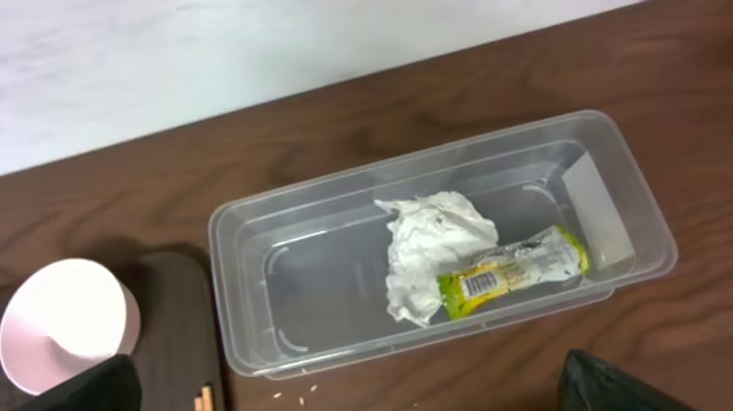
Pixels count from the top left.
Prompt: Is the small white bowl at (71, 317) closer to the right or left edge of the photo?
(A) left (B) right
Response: A

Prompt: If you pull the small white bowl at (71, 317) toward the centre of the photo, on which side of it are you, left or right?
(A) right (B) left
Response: A

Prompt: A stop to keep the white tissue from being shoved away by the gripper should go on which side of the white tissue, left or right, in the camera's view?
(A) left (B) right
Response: B

